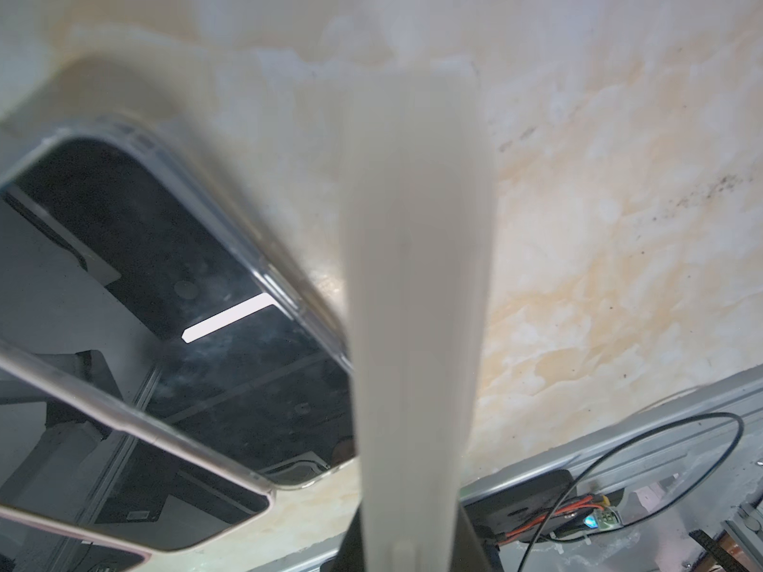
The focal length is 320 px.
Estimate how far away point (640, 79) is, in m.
0.094
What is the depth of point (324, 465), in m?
0.167
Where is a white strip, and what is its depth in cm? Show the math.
Location: (263, 301)
Edge pixels: (182, 337), (271, 296)
Size in pixels = √((271 − 182)² + (337 − 296)²) = 98 px
Actual size ≈ 3.2 cm
Distance = focal length × actual size / size in pixels = 320 × 3.2 / 98 = 10.4 cm
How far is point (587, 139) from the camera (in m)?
0.101
